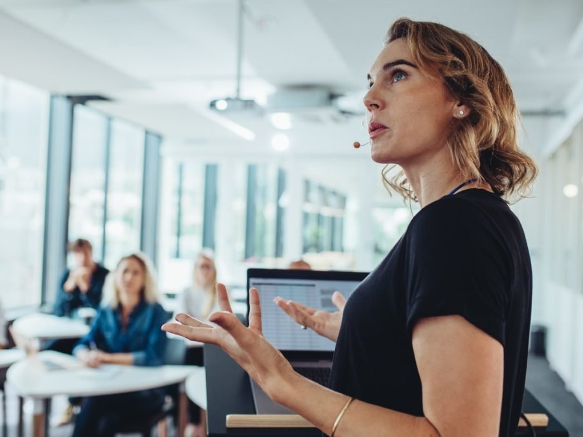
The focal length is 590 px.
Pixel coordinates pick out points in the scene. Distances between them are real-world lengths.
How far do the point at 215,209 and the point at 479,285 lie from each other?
10.1 meters

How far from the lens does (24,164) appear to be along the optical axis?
6400 millimetres

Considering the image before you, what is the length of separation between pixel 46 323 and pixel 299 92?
10.6 ft

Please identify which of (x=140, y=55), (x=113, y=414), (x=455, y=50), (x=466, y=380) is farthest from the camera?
(x=140, y=55)

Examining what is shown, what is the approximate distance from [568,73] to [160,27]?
423cm

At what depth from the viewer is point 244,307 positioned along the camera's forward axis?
6.30 m

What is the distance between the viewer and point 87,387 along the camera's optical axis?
287 cm

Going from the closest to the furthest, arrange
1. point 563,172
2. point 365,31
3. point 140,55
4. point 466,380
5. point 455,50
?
point 466,380
point 455,50
point 365,31
point 140,55
point 563,172

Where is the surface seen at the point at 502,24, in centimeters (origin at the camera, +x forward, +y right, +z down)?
(390, 139, -127)

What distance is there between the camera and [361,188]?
1016 cm

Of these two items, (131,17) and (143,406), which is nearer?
(143,406)

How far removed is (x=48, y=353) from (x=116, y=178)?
501cm

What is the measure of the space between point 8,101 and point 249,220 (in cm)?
546

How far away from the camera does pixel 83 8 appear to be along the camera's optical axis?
159 inches

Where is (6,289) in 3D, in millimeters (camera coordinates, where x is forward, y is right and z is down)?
(6239, -3026, 749)

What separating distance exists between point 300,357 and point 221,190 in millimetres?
9216

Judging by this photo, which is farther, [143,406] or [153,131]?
[153,131]

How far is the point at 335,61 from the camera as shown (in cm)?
523

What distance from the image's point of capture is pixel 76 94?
274 inches

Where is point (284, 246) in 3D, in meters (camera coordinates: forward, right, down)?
(10.48, -0.13, 0.51)

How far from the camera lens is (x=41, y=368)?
3178 millimetres

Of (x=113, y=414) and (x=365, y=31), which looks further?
(x=365, y=31)

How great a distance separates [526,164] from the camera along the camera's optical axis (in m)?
1.00
